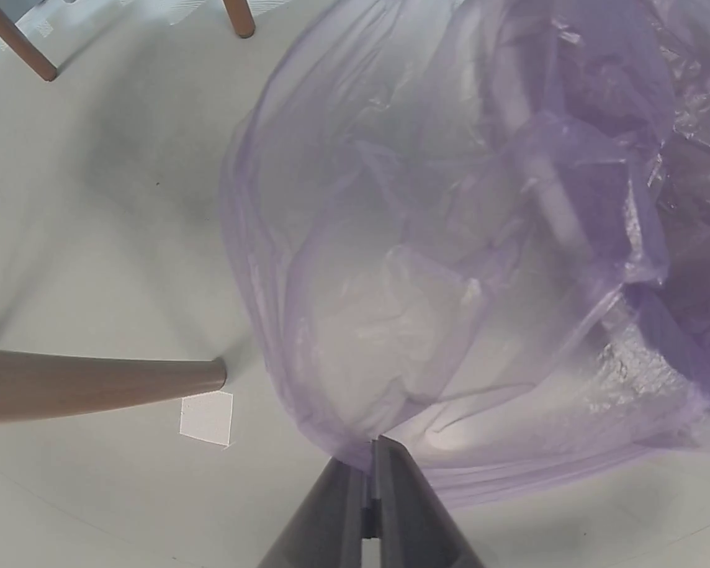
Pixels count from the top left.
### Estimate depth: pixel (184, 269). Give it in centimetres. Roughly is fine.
The camera is 31 centimetres from pixel (184, 269).

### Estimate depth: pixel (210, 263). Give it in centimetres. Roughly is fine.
The camera is 31 centimetres from pixel (210, 263).

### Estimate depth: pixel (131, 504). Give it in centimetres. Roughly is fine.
The camera is 26 centimetres from pixel (131, 504).

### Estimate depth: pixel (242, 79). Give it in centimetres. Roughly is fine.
The camera is 34 centimetres from pixel (242, 79).

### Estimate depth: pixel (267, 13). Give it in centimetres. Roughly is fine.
The camera is 36 centimetres from pixel (267, 13).

